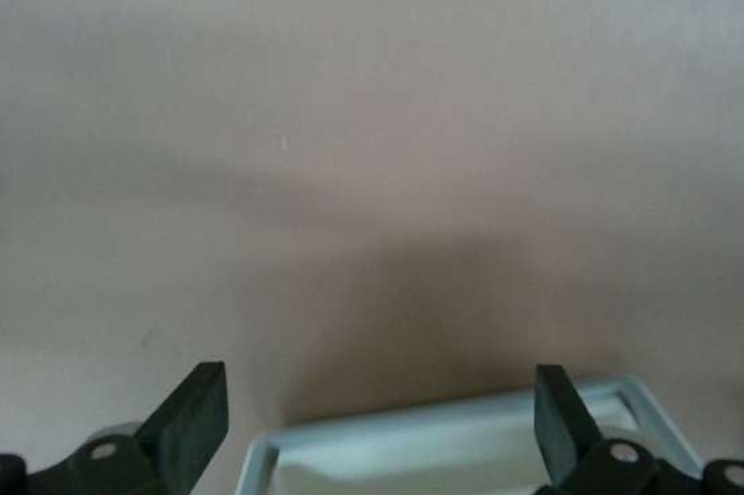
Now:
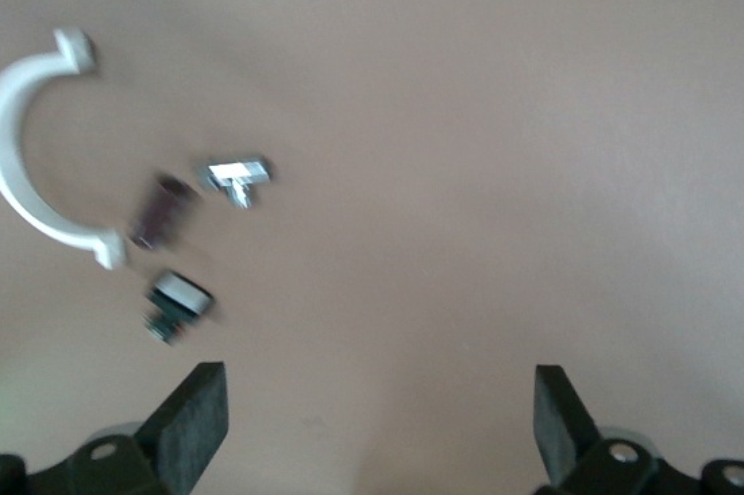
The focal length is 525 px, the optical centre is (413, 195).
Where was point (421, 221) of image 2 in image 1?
out of view
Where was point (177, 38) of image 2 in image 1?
out of view
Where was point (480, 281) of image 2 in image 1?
[248, 32]
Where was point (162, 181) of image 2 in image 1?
out of view
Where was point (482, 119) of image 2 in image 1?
out of view
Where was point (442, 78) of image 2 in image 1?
out of view
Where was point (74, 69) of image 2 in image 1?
out of view
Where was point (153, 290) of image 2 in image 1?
out of view
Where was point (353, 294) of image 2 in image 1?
[91, 133]
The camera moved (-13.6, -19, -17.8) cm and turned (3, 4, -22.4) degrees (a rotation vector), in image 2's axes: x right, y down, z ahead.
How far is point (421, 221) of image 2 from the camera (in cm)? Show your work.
In image 1: out of view, so can't triangulate
Depth by eye ~ 46.5 cm
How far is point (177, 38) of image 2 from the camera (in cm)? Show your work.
In image 1: out of view, so can't triangulate
Depth by eye ~ 42.9 cm
